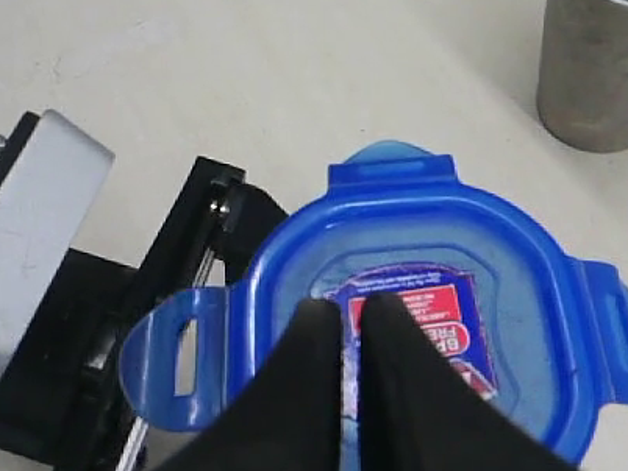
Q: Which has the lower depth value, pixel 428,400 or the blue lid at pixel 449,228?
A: pixel 428,400
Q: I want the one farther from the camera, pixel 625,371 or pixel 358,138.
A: pixel 358,138
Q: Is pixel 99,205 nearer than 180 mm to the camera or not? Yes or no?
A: No
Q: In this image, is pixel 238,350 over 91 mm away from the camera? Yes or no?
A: Yes
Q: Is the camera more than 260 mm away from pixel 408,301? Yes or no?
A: No
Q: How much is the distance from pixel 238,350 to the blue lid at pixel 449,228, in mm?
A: 60
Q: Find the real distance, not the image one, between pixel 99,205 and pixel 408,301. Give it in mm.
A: 273
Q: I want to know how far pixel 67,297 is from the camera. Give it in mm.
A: 241
